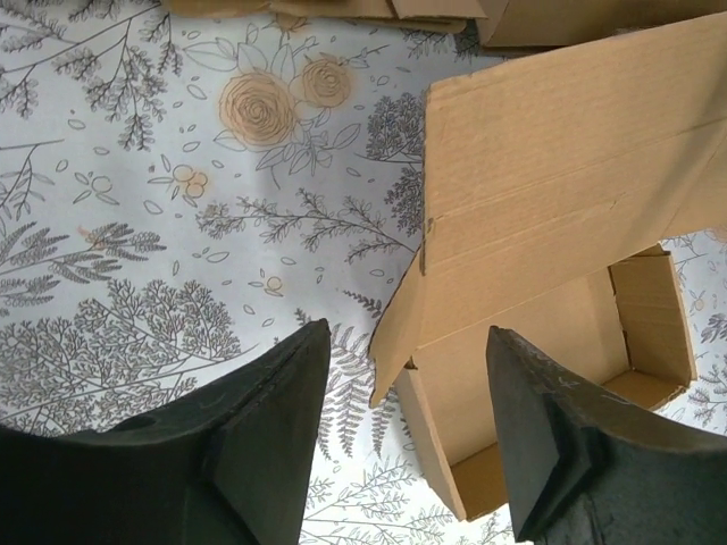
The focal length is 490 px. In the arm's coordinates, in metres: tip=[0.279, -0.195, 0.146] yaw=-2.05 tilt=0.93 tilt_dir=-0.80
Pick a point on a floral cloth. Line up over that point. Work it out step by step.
Floral cloth: at (176, 158)
Going straight down, the gripper lands at: (317, 308)
Offset right in the image ≈ -0.071 m
Offset up in the image ≈ 0.077 m
Image right, in the arm's axes = (cos(yaw), sin(yaw)) = (cos(-2.05), sin(-2.05)) = (-0.461, -0.887)
Image up, in the arm's axes = (-sin(yaw), cos(yaw)) = (0.887, -0.461)
Move = offset right × image right + offset up × image up = -0.071 × (-0.461, -0.887) + 0.077 × (0.887, -0.461) = (0.101, 0.027) m
Target = tip + move = (0.279, -0.195) + (0.101, 0.027) = (0.380, -0.168) m
Distance to move = √(0.101² + 0.027²) = 0.105 m
Already lined up (within 0.02 m)? 0.105 ≥ 0.02, so no
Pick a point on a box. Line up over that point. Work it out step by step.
Box: at (598, 156)
Going straight down, the gripper lands at: (317, 308)
Offset right in the image ≈ 0.091 m
Offset up in the image ≈ 0.068 m
Image right, in the arm's axes = (cos(yaw), sin(yaw)) = (cos(-2.05), sin(-2.05)) = (-0.461, -0.887)
Image up, in the arm's axes = (-sin(yaw), cos(yaw)) = (0.887, -0.461)
Move = offset right × image right + offset up × image up = 0.091 × (-0.461, -0.887) + 0.068 × (0.887, -0.461) = (0.018, -0.112) m
Target = tip + move = (0.279, -0.195) + (0.018, -0.112) = (0.297, -0.307) m
Distance to move = √(0.018² + (-0.112)²) = 0.113 m
Already lined up (within 0.02 m)? 0.113 ≥ 0.02, so no
